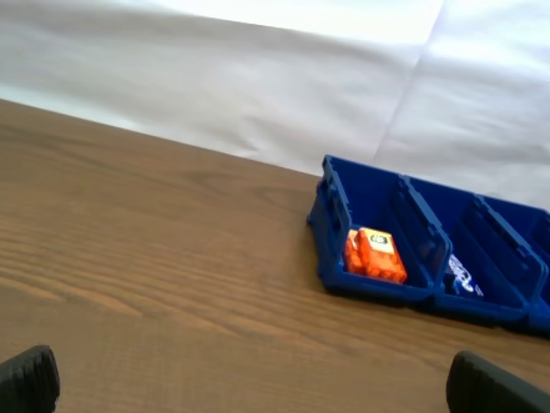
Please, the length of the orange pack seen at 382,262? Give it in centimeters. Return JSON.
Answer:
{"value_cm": 5.4}
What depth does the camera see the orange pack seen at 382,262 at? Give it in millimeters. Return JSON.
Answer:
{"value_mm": 380}
